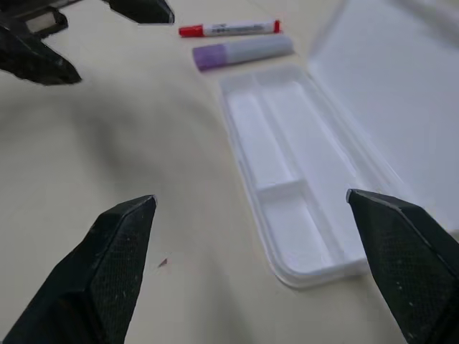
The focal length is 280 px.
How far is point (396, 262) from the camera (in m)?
0.074
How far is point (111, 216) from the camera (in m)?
0.076
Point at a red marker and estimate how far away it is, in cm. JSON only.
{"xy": [229, 29], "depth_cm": 35.4}
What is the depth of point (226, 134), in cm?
24.3
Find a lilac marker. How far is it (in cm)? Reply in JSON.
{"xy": [242, 53], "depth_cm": 30.7}
